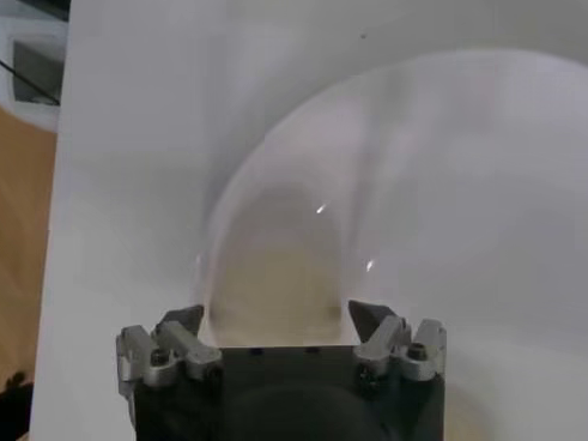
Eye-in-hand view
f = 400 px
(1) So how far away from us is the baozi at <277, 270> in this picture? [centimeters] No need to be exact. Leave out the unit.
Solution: 25
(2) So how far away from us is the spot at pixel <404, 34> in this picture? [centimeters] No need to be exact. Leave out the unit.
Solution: 25
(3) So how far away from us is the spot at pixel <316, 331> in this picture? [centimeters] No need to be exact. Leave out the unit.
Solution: 26
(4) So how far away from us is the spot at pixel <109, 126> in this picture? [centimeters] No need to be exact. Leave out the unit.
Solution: 26
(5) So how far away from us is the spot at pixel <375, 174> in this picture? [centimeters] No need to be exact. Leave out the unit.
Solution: 25
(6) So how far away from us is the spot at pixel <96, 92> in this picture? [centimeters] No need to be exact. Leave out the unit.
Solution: 26
